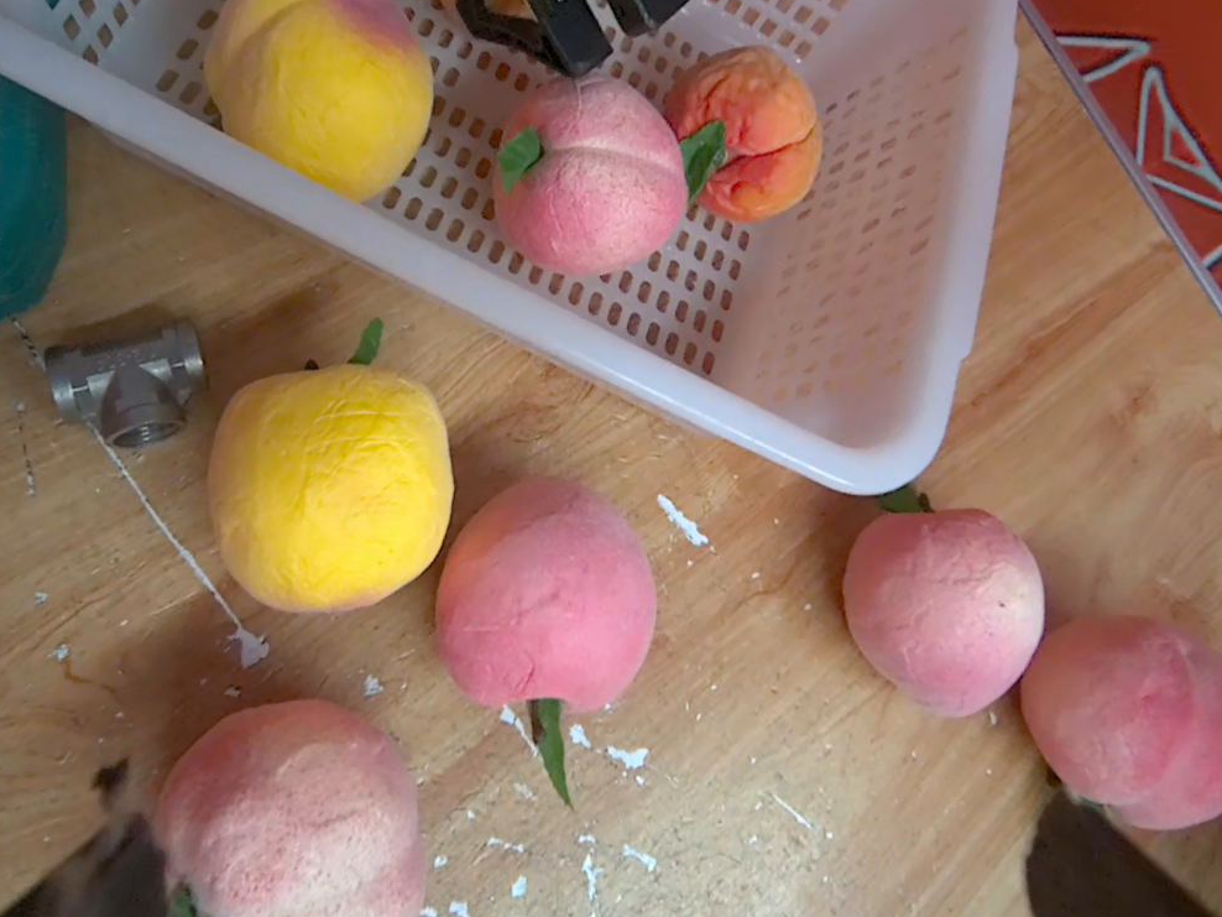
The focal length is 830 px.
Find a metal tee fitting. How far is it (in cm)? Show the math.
Pixel: (130, 390)
Edge pixels: (117, 339), (139, 448)
Span in the image = √((139 - 117)² + (448 - 339)²) = 111 px
Actual span ≈ 3.6 cm
Depth = focal length × actual span / span in the image = 830 × 3.6 / 111 = 26.9 cm
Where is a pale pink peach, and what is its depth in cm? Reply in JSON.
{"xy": [292, 871], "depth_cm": 21.8}
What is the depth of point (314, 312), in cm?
33.5
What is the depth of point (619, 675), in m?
0.28
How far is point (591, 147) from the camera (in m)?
0.31
